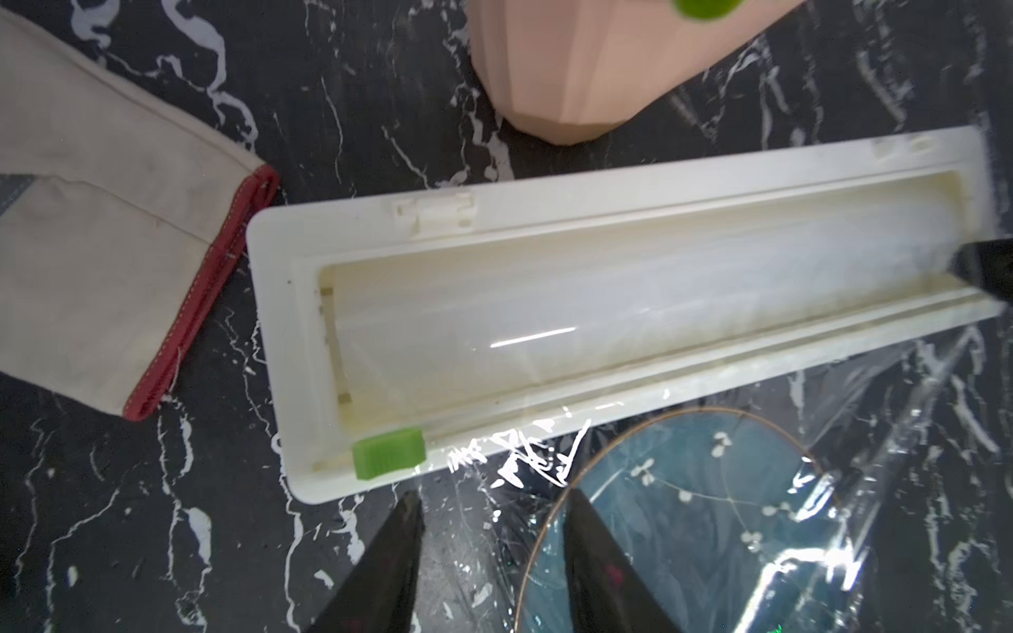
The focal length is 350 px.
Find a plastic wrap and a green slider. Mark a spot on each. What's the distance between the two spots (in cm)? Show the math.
Plastic wrap: pixel (736, 486), depth: about 22.5 cm
Green slider: pixel (392, 451), depth: about 10.9 cm
Offset in the image plane: about 19.6 cm
Depth offset = 22.5 - 10.9 = 11.6 cm
Straight-line distance = sqrt(offset in the image plane^2 + depth offset^2) = sqrt(19.6^2 + 11.6^2) = 22.8 cm
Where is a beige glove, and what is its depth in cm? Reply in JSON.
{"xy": [132, 194], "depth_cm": 16.2}
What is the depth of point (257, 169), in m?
0.170
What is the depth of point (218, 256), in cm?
17.0
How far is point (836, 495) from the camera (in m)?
0.245
